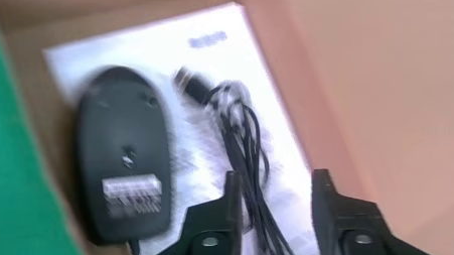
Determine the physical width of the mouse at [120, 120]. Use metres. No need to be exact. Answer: 0.06 m
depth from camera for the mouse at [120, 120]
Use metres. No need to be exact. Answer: 0.28 m
